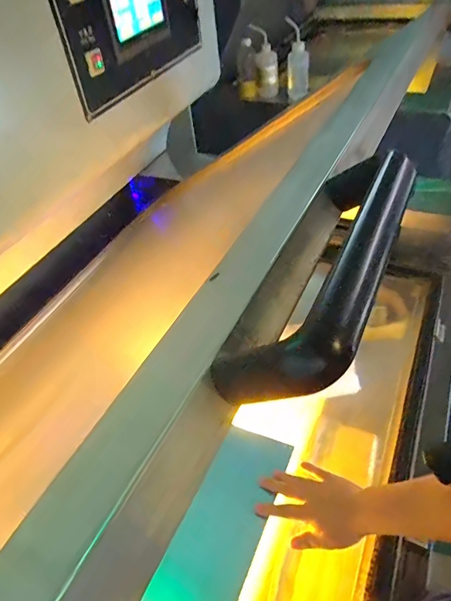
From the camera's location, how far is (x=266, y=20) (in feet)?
4.164

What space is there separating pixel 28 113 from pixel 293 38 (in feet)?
2.678

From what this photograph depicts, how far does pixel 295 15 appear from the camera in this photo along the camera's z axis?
4.054 feet

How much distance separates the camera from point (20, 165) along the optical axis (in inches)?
37.74

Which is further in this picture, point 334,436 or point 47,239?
point 47,239

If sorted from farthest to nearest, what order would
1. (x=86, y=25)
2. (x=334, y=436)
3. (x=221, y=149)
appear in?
(x=221, y=149), (x=334, y=436), (x=86, y=25)

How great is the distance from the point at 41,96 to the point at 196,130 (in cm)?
92.0

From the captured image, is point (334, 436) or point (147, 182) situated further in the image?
point (147, 182)

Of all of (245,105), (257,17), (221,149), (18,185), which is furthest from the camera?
(221,149)

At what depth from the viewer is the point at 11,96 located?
87.8cm

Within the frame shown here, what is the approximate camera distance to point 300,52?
4.254 feet

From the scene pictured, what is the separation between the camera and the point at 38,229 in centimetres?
103.5

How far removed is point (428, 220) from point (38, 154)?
85.8cm

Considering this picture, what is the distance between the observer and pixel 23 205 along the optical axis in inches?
39.52

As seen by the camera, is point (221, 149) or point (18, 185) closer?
point (18, 185)

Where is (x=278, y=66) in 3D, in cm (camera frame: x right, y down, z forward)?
(16.9, -74.8, 137.9)

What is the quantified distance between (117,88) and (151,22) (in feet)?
0.479

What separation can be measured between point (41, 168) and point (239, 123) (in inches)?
35.04

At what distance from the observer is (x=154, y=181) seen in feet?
3.724

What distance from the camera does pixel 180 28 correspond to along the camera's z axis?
853 millimetres

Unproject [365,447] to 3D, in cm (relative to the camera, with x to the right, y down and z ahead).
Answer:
(28.0, 29.4, 85.9)

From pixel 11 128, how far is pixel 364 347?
923 mm

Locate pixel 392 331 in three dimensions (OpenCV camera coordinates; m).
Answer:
(0.395, 0.074, 1.016)
